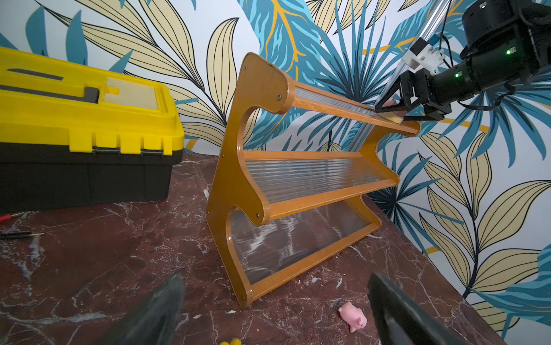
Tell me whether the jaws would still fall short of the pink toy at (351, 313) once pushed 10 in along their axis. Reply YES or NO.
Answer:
NO
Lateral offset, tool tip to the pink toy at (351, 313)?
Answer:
Close to 5.4 in to the right.
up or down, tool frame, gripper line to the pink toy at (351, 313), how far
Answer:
Nudge it 11.2 in down.
